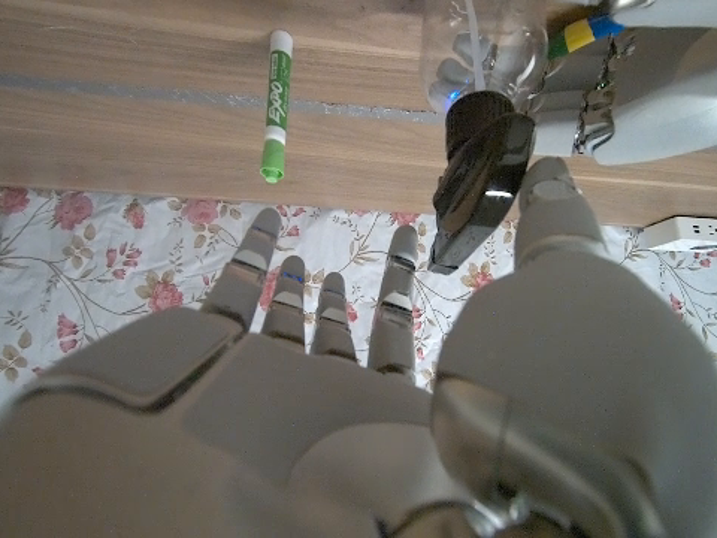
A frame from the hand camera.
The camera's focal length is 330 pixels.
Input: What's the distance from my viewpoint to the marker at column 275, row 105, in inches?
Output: 10.6 in
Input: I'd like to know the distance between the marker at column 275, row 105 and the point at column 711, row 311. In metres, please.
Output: 0.929 m
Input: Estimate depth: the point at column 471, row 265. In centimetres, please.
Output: 64.2 cm
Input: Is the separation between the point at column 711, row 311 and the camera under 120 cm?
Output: yes
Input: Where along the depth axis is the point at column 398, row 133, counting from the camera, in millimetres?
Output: 408 mm
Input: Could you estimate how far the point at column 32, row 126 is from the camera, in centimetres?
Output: 41.5 cm
